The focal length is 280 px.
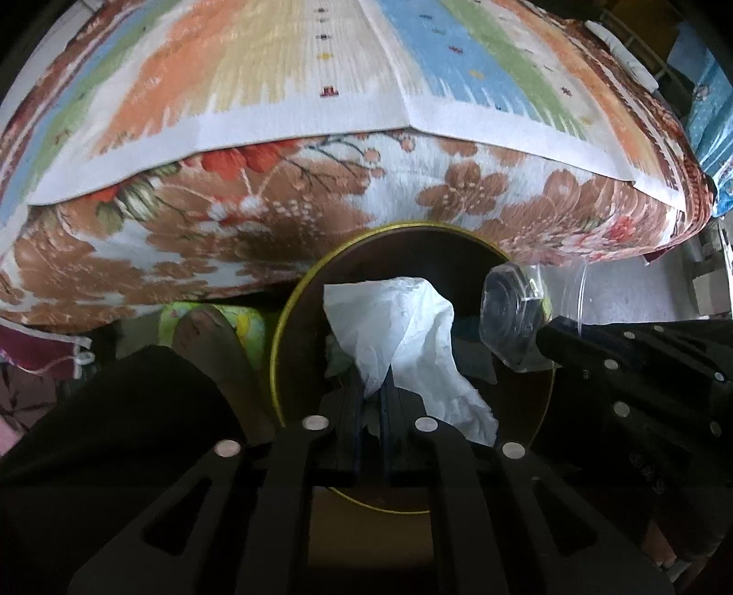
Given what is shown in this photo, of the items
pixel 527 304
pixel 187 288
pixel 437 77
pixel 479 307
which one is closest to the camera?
pixel 527 304

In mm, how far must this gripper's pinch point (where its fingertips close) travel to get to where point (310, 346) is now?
108

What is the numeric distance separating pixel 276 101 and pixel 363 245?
0.135m

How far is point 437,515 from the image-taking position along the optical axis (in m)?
0.049

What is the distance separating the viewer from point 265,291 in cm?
47.4

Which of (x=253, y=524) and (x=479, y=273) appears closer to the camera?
(x=253, y=524)

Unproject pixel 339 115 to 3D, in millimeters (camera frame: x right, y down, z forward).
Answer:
(-22, -133, 167)

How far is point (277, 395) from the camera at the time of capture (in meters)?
0.186

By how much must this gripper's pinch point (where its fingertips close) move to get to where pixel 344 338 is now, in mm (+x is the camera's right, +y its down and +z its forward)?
(-11, -19, -12)

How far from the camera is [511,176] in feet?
0.724

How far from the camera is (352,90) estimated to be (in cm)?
17.0

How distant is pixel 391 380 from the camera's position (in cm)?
10.2

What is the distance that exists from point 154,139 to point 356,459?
0.252 metres

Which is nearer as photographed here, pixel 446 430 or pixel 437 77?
pixel 446 430

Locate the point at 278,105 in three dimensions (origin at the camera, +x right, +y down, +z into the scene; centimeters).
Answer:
(-6.8, -14.5, 16.2)

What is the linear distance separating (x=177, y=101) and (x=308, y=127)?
133mm

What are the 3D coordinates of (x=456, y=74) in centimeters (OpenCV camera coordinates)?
(8.0, -21.3, 18.9)

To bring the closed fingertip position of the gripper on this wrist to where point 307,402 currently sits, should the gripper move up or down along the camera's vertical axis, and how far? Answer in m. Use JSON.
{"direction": "down", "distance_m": 0.049}

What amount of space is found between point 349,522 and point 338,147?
0.318 meters

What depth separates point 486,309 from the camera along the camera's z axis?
163mm

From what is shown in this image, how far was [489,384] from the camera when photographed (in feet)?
0.958

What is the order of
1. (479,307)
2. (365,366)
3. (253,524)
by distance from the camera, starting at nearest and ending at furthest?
(253,524) < (365,366) < (479,307)

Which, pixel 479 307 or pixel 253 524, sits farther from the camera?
pixel 479 307

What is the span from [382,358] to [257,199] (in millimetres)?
162

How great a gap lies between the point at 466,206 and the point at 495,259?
6.6cm

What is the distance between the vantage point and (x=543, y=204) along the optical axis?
10.30 inches

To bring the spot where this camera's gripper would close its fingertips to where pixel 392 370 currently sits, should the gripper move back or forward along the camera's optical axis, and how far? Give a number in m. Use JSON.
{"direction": "back", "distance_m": 0.019}
